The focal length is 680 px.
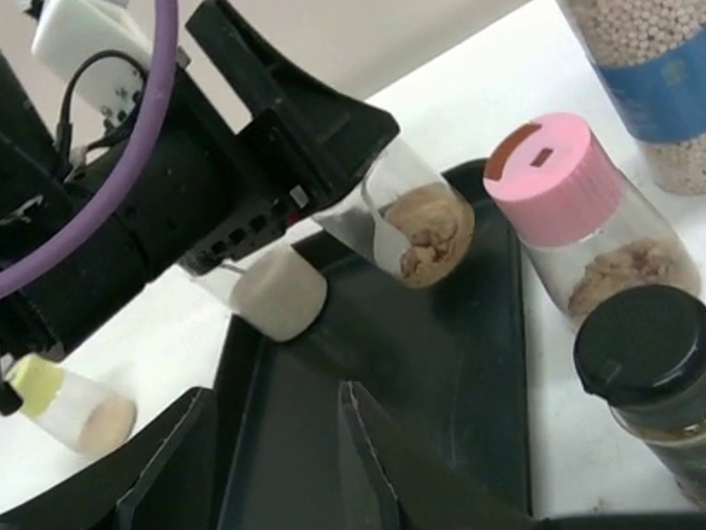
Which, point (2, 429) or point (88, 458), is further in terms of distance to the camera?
point (2, 429)

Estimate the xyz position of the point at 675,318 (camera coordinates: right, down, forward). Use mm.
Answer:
(95, 16, 207)

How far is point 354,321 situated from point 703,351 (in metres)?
0.289

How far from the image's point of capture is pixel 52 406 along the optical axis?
532mm

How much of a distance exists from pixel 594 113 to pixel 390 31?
0.256m

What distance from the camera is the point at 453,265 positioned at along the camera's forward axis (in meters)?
0.402

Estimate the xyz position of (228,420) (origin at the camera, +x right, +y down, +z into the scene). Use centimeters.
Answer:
(-8.9, 11.1, 47.4)

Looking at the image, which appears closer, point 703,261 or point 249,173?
point 249,173

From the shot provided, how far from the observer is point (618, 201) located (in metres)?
0.284

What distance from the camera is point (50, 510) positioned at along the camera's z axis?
0.252 ft

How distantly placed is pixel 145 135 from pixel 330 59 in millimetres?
480

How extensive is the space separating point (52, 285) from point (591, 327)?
18.7 cm

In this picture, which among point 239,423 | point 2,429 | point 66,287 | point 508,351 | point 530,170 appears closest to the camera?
point 66,287

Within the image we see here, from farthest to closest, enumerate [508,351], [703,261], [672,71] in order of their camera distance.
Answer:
[508,351], [703,261], [672,71]

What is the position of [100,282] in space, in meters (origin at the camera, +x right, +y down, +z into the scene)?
(-0.097, 0.007, 0.255)

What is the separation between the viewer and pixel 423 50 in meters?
0.651

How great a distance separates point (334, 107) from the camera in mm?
337

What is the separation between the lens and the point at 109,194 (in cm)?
21.2

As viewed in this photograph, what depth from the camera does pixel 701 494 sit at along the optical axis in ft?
0.819

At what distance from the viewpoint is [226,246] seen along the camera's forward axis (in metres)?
0.337

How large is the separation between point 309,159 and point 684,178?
0.629ft

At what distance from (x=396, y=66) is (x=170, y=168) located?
1.404 feet

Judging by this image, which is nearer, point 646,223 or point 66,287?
point 66,287
